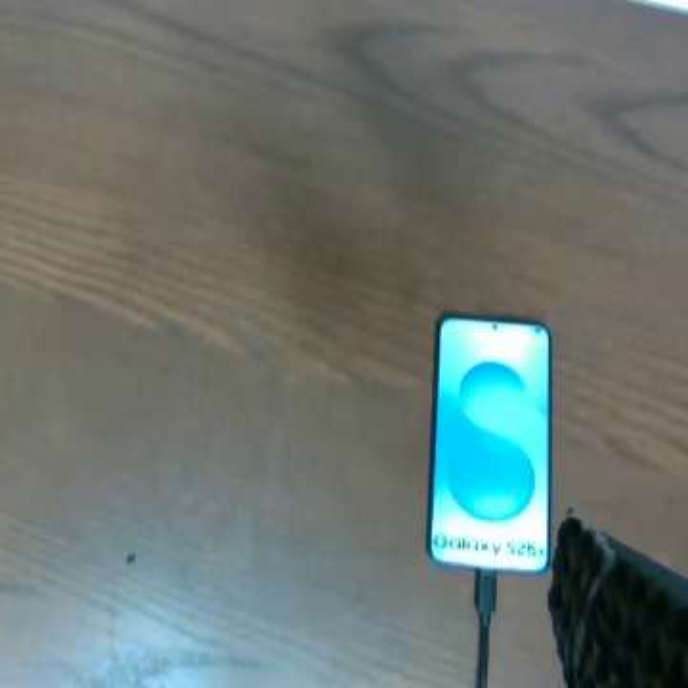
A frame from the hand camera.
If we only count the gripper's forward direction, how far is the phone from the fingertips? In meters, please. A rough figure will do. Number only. 0.25
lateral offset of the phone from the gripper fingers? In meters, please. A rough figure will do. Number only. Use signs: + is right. 0.14
